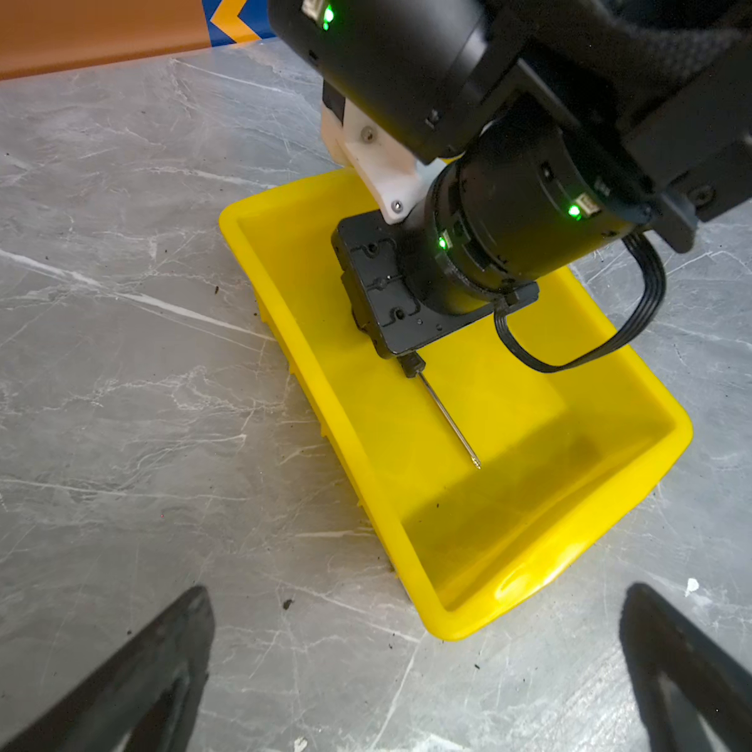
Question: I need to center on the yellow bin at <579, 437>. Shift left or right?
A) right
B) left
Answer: A)

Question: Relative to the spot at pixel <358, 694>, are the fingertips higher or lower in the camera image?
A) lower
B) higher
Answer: B)

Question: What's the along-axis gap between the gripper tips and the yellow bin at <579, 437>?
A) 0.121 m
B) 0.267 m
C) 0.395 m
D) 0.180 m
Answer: D)

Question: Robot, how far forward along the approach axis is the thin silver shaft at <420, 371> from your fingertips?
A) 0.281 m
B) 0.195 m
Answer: B)

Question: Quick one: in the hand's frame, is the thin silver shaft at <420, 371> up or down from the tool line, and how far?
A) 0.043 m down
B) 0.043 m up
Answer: A)

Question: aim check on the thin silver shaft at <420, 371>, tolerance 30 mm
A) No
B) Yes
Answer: A)

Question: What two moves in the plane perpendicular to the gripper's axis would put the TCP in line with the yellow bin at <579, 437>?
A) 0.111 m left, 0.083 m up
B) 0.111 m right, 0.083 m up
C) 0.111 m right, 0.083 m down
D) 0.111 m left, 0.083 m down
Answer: C)

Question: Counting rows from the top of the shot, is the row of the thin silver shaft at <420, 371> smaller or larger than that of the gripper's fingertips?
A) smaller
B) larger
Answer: A)

